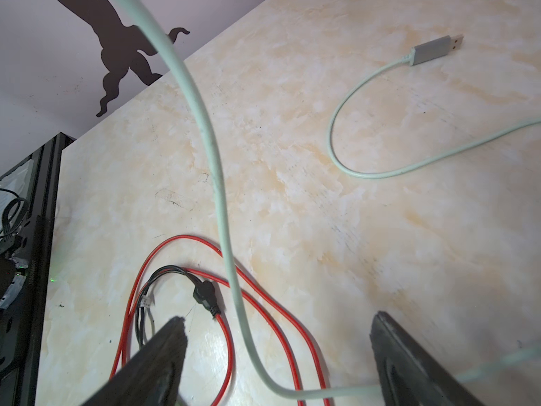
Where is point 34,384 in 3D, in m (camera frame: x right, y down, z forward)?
(-0.227, 0.164, 0.242)

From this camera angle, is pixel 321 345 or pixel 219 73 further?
pixel 219 73

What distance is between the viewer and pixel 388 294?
16.4 centimetres

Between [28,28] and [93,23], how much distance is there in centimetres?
9.2

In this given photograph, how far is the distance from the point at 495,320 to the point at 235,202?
214mm

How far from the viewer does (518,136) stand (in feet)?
0.57

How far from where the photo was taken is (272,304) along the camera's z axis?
0.617 ft

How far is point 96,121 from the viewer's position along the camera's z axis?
0.51 meters

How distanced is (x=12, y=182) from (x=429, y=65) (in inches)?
27.46

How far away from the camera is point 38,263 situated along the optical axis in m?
0.32

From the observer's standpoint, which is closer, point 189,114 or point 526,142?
point 526,142

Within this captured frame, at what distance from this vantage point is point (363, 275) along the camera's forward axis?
175 mm

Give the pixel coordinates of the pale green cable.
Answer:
[214,157]

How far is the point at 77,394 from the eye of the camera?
0.22 metres

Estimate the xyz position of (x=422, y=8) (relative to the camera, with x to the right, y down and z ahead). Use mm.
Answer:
(189, -226, 275)

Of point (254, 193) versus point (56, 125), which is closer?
point (254, 193)

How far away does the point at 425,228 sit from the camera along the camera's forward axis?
0.567 feet

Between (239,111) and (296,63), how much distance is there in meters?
0.10
